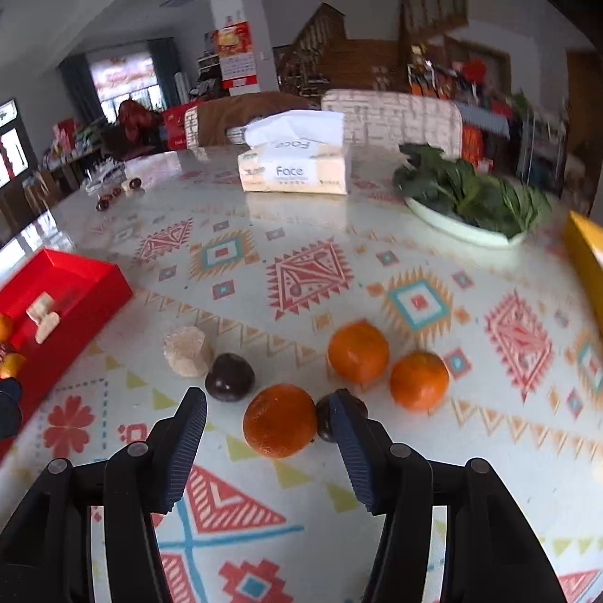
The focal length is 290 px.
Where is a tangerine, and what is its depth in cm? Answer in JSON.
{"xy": [279, 424], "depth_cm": 11.5}
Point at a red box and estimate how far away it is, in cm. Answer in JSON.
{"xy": [104, 285], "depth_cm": 21.4}
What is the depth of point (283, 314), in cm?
20.1
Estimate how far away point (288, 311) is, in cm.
20.3
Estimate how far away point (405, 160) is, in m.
0.405
